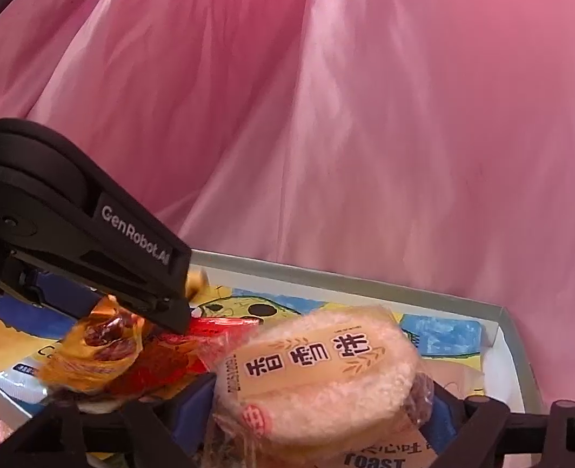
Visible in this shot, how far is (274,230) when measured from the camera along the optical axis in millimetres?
388

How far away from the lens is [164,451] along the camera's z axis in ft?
0.21

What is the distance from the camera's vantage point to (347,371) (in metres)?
0.11

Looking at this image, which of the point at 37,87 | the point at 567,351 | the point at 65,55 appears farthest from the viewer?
the point at 37,87

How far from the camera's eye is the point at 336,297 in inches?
12.82

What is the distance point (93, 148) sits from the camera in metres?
0.37

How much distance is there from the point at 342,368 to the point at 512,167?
0.24 meters

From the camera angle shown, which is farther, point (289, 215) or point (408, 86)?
point (289, 215)

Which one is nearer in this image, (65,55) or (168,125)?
(65,55)

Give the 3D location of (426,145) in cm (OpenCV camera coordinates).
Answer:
(10.3, -6.9, 28.4)

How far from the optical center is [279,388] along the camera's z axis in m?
0.11

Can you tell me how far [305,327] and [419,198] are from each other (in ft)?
0.66

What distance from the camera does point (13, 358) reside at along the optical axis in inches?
8.44

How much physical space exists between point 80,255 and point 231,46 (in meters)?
0.40

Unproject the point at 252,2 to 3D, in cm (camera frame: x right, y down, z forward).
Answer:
(-4.6, -28.4, 43.0)

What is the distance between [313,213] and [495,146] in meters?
0.16

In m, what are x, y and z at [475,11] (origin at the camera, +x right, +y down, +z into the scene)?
(0.144, -0.183, 0.259)

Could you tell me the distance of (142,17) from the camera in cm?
33.2

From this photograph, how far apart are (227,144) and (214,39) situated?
0.13 metres

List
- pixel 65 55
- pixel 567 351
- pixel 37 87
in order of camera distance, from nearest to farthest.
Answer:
1. pixel 567 351
2. pixel 65 55
3. pixel 37 87

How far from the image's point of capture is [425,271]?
30.3cm

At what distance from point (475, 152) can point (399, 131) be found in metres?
0.06

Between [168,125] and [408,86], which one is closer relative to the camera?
[408,86]
